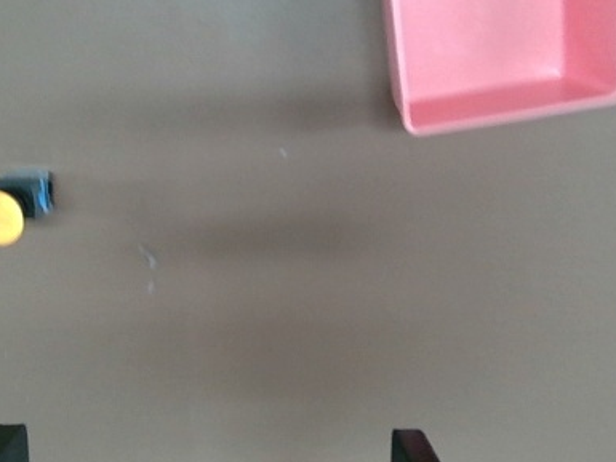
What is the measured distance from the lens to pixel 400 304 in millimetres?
541

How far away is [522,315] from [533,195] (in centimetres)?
10.9

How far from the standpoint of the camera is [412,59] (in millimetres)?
468

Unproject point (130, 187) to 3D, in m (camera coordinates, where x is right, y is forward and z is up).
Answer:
(-0.143, 0.488, 0.035)

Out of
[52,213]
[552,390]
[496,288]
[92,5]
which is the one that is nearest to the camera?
[92,5]

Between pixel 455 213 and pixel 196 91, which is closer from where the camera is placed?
pixel 196 91

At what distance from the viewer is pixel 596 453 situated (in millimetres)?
611

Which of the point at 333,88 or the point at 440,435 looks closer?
the point at 333,88

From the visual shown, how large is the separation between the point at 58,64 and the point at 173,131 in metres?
0.100

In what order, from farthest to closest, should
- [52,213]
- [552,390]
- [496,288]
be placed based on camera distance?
[552,390] > [496,288] > [52,213]

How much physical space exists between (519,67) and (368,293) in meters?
0.215

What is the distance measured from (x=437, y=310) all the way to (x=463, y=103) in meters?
0.183

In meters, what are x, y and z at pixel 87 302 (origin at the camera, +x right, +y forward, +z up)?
(-0.190, 0.520, -0.062)

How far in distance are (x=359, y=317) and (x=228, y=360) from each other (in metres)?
0.122

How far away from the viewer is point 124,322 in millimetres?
529

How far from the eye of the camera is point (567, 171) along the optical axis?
0.511 meters

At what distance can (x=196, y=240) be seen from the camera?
0.508m

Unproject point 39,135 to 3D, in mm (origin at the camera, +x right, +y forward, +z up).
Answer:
(-211, 468, 75)

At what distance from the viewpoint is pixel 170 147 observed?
1.572 ft

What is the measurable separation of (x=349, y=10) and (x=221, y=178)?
0.524 ft

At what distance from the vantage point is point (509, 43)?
0.471m

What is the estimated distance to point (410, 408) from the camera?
0.579 meters

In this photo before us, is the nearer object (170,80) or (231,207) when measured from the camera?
(170,80)
